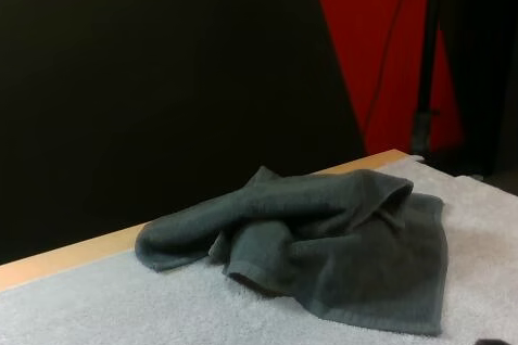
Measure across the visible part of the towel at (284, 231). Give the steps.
True size ≈ 29.5 cm
Endpoints: (180, 211), (446, 264)
Size in pixels = √((446 − 180)² + (264 − 211)²) = 271 px
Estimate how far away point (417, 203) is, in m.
0.800
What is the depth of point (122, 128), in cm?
105.3
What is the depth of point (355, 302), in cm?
63.2
